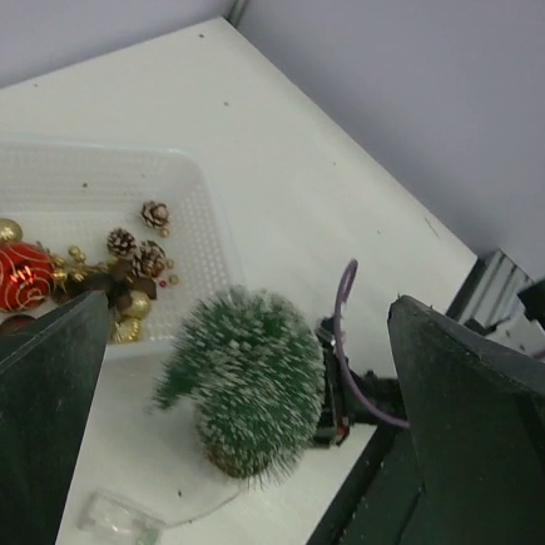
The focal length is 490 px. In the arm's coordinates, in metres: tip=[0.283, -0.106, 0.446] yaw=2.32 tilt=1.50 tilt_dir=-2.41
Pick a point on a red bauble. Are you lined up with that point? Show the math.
Red bauble: pixel (14, 272)
Going straight down, the gripper lands at: (97, 506)
Offset right in the picture ≈ -0.127 m
Offset up in the picture ≈ 0.192 m
Picture right, in the arm's axes = (cos(yaw), sin(yaw)) = (cos(2.32), sin(2.32)) = (-0.681, 0.732)
Picture up, in the arm's axes = (-sin(yaw), cos(yaw)) = (-0.732, -0.681)
Move = offset right * picture right + offset up * picture up = -0.127 * (-0.681, 0.732) + 0.192 * (-0.732, -0.681) = (-0.054, -0.224) m
New position = tip + move = (0.283, -0.106) + (-0.054, -0.224) = (0.229, -0.330) m
Distance to move = sqrt((-0.054)^2 + (-0.224)^2) = 0.230 m
Lined up (within 0.02 m)? 0.230 >= 0.02, so no
